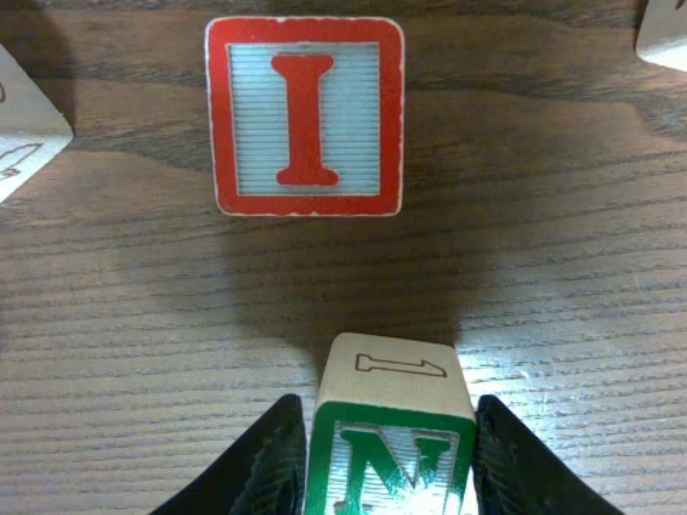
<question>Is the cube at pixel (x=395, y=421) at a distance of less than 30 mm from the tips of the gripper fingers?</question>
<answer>yes</answer>
